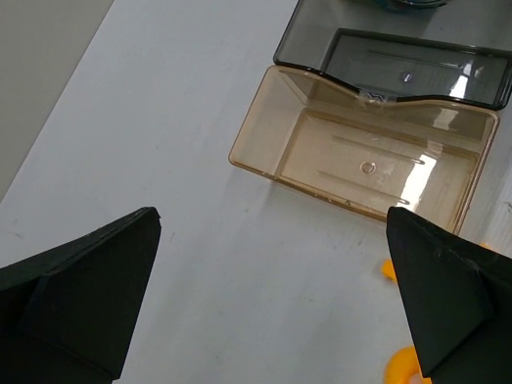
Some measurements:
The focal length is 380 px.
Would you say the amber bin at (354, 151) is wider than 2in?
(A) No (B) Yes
B
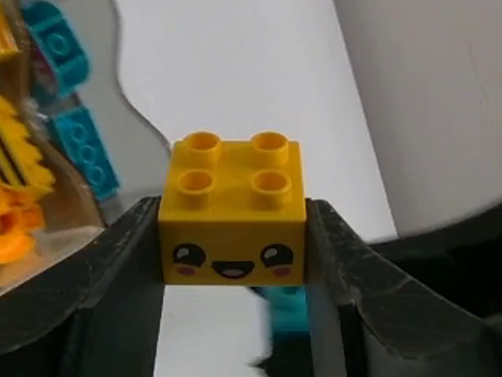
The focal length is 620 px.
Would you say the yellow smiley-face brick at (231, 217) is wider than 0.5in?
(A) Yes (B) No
A
